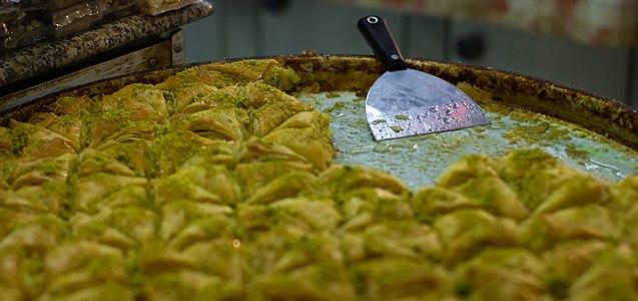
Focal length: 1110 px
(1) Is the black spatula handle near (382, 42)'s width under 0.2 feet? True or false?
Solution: true
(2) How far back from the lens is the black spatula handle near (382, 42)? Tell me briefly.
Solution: That's 4.1 feet.
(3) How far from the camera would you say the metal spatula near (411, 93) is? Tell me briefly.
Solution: Its depth is about 3.8 feet.
